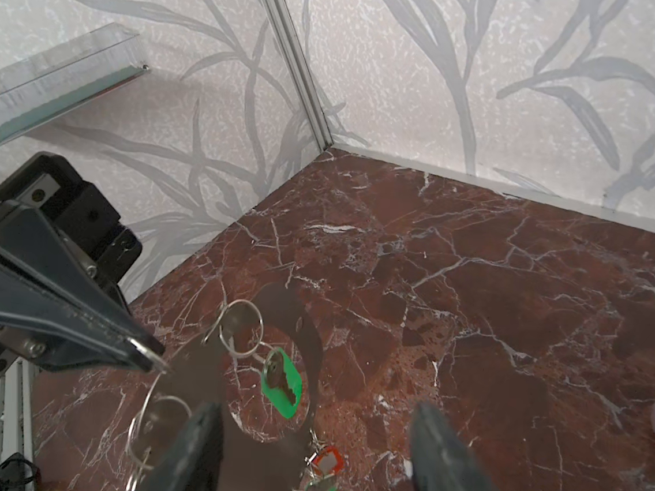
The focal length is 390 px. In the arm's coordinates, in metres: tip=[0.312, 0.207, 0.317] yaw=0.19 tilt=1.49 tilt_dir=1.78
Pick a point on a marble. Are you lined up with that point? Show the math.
Marble: pixel (504, 308)
Where the gripper would land if it went straight down: below the picture
Offset right in the picture ≈ 0.134 m
Offset up in the picture ≈ 0.261 m
Picture right, in the arm's axes = (cos(yaw), sin(yaw)) = (cos(0.19), sin(0.19)) = (0.982, 0.189)
Picture up, in the arm's axes = (-sin(yaw), cos(yaw)) = (-0.189, 0.982)
Move = offset right · picture right + offset up · picture up = 0.134 · (0.982, 0.189) + 0.261 · (-0.189, 0.982) = (0.082, 0.282) m
New position = tip + move = (0.312, 0.207) + (0.082, 0.282) = (0.394, 0.489) m
Distance to move = √(0.082² + 0.282²) = 0.294 m
Lined up (within 0.02 m)? 0.294 ≥ 0.02, so no
